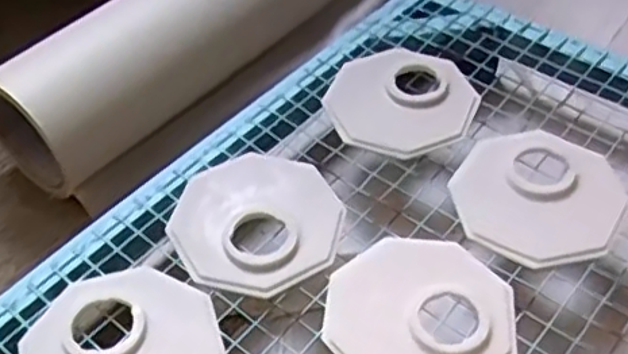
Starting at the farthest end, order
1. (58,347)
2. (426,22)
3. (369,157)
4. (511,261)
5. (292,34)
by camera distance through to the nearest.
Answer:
(292,34) → (426,22) → (369,157) → (511,261) → (58,347)

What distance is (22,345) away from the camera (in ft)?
1.34

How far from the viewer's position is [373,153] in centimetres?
50.8

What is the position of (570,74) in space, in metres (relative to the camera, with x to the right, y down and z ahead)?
(0.188, -0.075, 0.560)

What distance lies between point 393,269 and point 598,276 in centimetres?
11.7

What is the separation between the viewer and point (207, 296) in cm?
43.2

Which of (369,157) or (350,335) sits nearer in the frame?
(350,335)

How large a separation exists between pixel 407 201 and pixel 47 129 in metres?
0.24

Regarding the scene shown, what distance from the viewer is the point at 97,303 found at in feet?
1.38

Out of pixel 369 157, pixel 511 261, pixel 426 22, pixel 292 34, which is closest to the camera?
pixel 511 261

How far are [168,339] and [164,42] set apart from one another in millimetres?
260

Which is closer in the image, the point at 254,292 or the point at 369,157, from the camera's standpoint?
the point at 254,292

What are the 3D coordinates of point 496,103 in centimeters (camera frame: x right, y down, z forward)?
(12.8, -5.2, 53.6)

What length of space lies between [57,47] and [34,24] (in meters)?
0.22

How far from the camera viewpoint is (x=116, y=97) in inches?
21.75

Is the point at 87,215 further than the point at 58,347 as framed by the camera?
Yes

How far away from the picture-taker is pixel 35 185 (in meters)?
0.57

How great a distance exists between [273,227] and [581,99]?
0.822 feet

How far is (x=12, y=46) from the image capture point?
706mm

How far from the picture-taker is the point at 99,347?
1.335ft

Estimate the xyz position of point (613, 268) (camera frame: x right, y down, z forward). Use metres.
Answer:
(0.172, 0.052, 0.436)

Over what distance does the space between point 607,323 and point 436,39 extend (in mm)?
260

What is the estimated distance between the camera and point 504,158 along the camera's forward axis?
490mm
